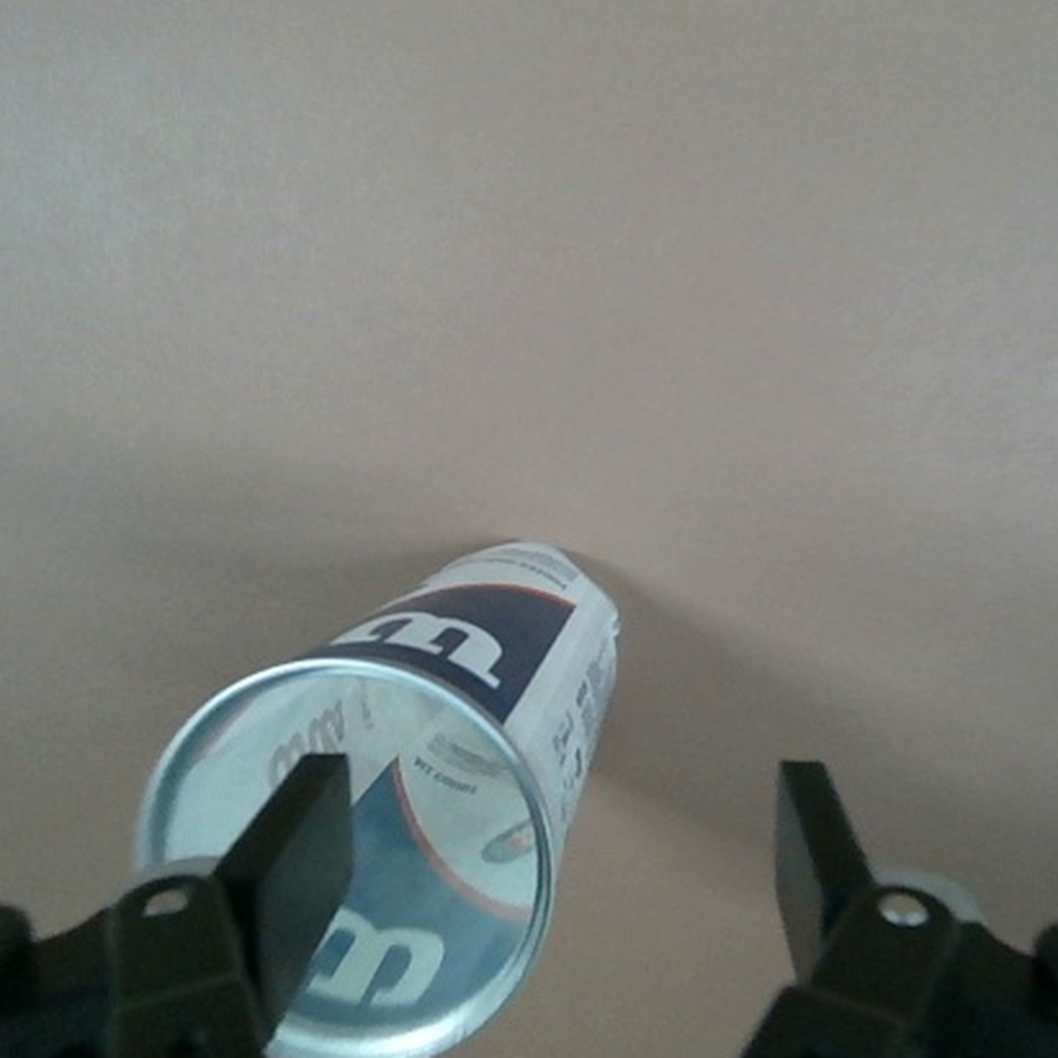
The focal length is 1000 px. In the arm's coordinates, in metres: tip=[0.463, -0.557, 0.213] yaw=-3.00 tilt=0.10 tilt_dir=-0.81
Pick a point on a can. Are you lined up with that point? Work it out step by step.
Can: at (459, 701)
Where the gripper would land: (634, 621)
Offset right in the image ~ -0.023 m
Offset up in the image ~ 0.017 m (measured parallel to the ground, though from here the point appears below the landing spot)
Image right, in the arm's axes = (cos(yaw), sin(yaw)) = (cos(-3.00), sin(-3.00)) = (-0.990, -0.141)
Image up, in the arm's axes = (-sin(yaw), cos(yaw)) = (0.141, -0.990)
Move = offset right * image right + offset up * image up = -0.023 * (-0.990, -0.141) + 0.017 * (0.141, -0.990) = (0.025, -0.014) m
Target = tip + move = (0.463, -0.557) + (0.025, -0.014) = (0.488, -0.571) m
Length of the move = sqrt(0.025**2 + (-0.014)**2) = 0.029 m
Lined up (within 0.02 m)? 0.029 >= 0.02, so no
